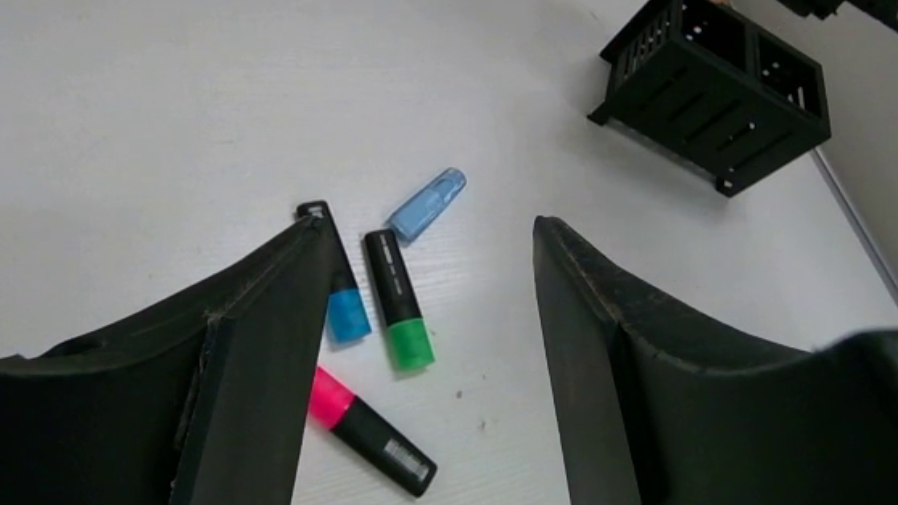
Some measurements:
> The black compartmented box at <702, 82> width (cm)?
Roughly 15 cm.
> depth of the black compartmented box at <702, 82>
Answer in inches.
The black compartmented box at <702, 82> sits about 22 in away.
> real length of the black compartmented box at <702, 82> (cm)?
Looks like 22 cm.
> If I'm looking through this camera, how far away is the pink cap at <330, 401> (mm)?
The depth is 392 mm.
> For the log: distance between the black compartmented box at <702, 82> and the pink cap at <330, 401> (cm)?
That's roughly 41 cm.
